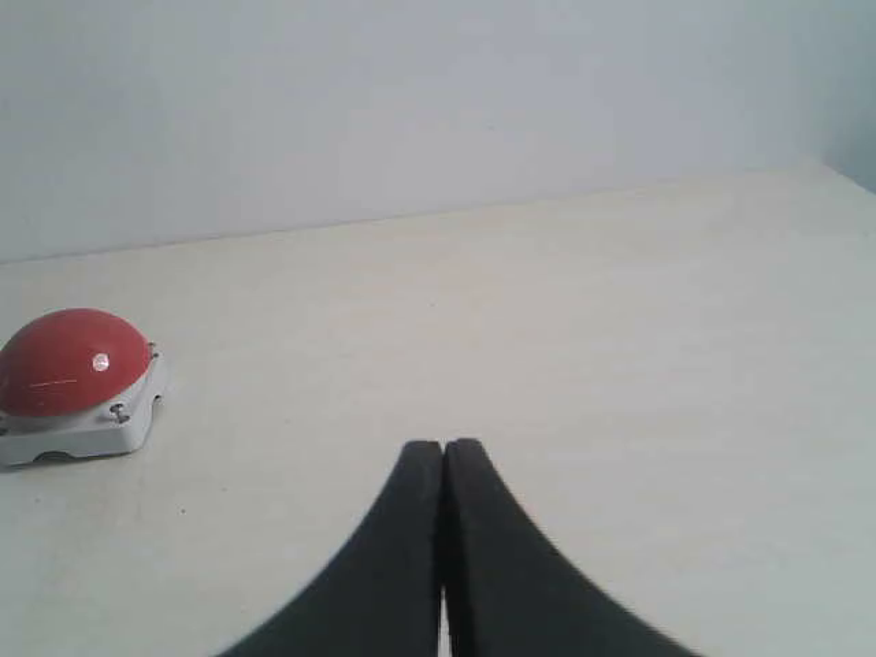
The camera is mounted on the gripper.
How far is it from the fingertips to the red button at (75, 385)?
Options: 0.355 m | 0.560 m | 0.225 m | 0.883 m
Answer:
0.355 m
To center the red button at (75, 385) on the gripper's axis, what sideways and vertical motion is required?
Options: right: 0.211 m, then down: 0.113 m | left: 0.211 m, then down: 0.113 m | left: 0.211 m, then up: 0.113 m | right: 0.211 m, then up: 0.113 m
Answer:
left: 0.211 m, then down: 0.113 m
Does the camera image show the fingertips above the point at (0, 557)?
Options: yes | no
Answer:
yes
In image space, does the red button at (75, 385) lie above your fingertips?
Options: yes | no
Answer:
yes
